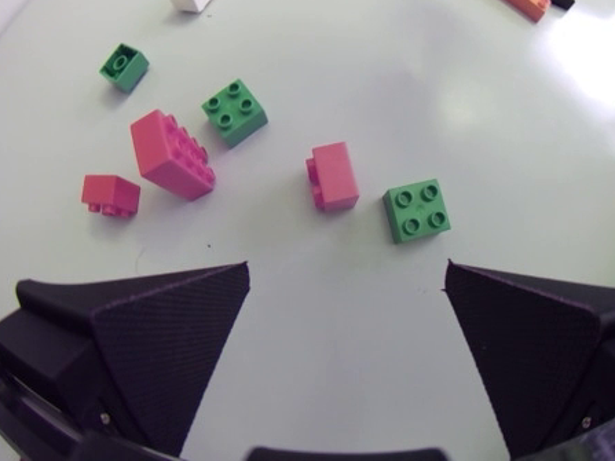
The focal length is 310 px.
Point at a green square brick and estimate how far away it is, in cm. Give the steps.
Pixel: (416, 212)
Edge pixels: (388, 218), (443, 203)
Span in pixels = sqrt((443 - 388)**2 + (218 - 203)**2) = 57 px
Real span ~ 3.3 cm
Depth = focal length * real span / span in pixels = 310 * 3.3 / 57 = 17.9 cm
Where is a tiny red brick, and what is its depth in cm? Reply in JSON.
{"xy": [109, 194], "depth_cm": 15.5}
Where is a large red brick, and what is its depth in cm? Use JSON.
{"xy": [172, 154], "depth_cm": 13.4}
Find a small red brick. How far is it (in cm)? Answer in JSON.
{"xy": [333, 176], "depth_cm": 16.4}
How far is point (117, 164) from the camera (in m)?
0.19
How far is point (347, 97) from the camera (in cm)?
20.9
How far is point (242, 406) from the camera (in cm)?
15.9
